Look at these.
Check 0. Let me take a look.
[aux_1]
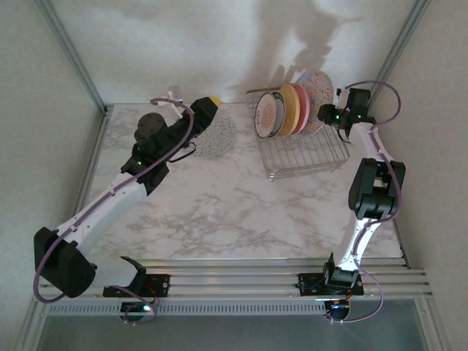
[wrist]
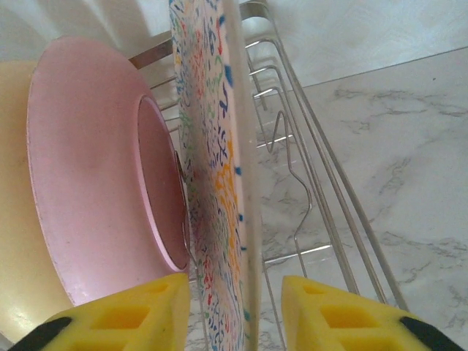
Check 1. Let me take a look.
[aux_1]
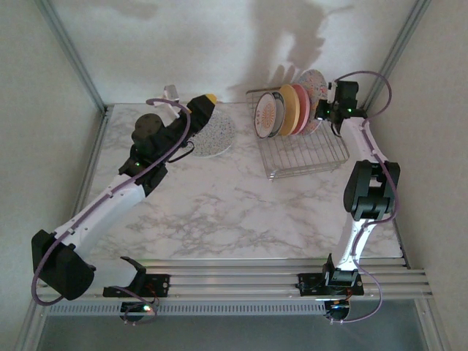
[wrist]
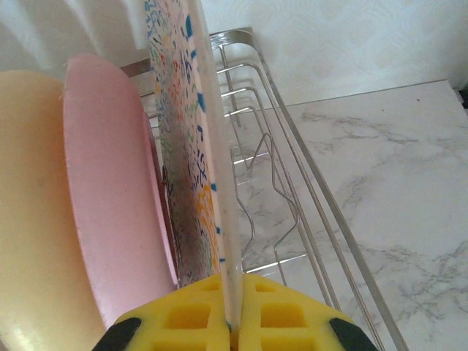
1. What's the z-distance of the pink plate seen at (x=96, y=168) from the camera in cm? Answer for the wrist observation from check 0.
approximately 11.8 cm
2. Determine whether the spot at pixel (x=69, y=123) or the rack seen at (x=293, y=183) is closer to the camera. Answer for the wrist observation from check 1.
the spot at pixel (x=69, y=123)
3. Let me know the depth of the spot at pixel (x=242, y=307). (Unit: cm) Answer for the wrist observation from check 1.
approximately 6.8 cm
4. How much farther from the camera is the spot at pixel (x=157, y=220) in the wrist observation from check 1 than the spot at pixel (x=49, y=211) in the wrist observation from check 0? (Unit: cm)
3.8 cm
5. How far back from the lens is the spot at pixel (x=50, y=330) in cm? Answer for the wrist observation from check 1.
approximately 12.1 cm
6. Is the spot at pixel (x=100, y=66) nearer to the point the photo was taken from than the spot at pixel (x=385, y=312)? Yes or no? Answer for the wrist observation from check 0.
no
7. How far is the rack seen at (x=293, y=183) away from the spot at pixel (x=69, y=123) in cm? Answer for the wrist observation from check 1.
approximately 23.3 cm
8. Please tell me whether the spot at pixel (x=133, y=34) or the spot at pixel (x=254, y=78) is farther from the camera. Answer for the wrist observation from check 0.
the spot at pixel (x=254, y=78)
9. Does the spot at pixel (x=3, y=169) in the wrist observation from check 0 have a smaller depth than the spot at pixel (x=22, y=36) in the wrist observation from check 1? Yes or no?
yes
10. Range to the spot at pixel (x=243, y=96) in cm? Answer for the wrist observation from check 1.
approximately 32.4 cm
